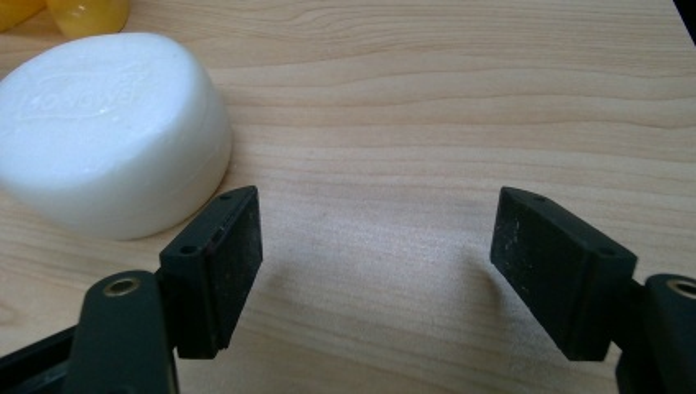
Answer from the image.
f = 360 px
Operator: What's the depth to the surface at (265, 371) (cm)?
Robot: 9.7 cm
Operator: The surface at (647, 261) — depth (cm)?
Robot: 11.0 cm
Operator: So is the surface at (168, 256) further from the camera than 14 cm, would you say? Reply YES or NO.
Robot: NO
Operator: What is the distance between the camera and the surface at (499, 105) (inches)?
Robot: 5.6 in
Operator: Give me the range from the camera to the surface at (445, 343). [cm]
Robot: 9.9 cm
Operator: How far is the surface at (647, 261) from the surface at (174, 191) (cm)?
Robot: 14.5 cm
